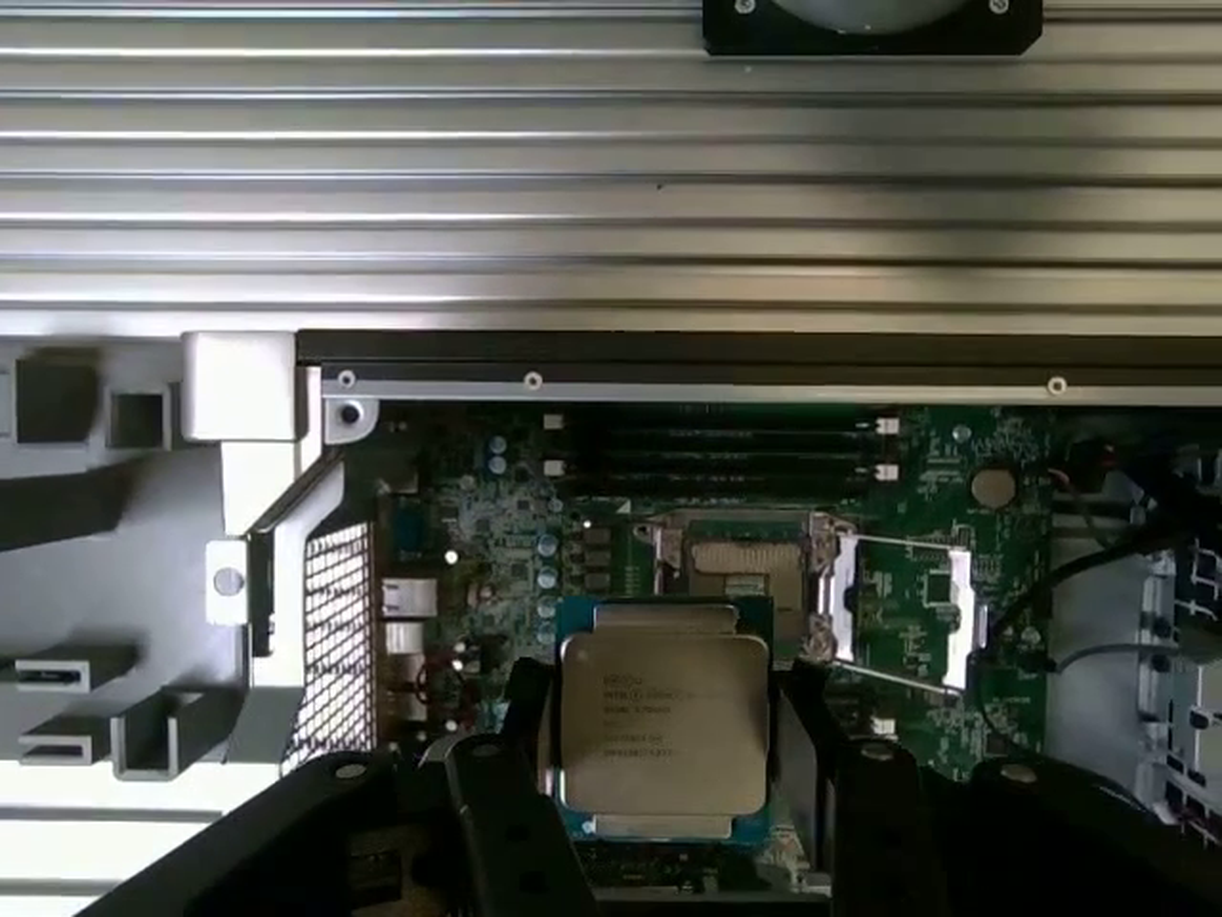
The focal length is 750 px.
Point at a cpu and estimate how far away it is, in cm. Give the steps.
Position in the image: (661, 726)
Edge pixels: (656, 839), (661, 604)
Apparent size = sqrt((661 - 656)^2 + (839 - 604)^2) = 235 px
True size: about 4.3 cm
Depth = focal length * true size / apparent size = 750 * 4.3 / 235 = 13.7 cm
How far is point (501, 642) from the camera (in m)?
0.355
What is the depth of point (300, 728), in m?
0.243
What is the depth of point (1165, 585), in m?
0.355
